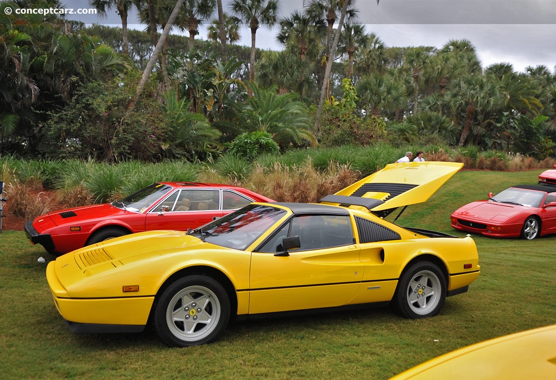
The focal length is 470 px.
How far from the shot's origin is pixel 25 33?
15844 millimetres

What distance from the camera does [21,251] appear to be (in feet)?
26.6

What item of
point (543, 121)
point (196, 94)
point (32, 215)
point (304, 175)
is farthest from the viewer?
point (543, 121)

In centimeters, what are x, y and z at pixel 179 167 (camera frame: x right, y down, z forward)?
(-283, -65, 1357)

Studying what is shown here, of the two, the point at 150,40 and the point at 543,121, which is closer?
the point at 543,121

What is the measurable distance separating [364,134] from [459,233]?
12.2 meters

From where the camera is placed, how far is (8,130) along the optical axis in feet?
49.9

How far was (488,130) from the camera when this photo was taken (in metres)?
33.1

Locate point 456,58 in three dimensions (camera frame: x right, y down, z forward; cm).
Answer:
(1700, -1251, 4469)

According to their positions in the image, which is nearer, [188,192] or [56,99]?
[188,192]

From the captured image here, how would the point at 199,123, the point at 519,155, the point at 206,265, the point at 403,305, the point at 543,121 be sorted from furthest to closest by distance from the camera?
1. the point at 543,121
2. the point at 519,155
3. the point at 199,123
4. the point at 403,305
5. the point at 206,265

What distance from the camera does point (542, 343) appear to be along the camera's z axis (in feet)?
7.45

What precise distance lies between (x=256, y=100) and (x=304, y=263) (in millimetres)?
17251

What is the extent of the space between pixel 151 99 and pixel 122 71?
6.57ft

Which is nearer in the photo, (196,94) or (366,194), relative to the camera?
(366,194)

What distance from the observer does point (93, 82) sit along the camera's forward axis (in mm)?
16734

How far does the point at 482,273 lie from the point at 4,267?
292 inches

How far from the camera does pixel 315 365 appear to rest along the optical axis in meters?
4.04

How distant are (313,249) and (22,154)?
15464mm

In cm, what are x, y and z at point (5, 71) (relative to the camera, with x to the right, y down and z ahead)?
(-883, -385, 1525)

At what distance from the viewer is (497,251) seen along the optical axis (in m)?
10.0

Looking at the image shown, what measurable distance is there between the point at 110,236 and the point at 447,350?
5.23 meters

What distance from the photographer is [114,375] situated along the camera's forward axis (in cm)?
372
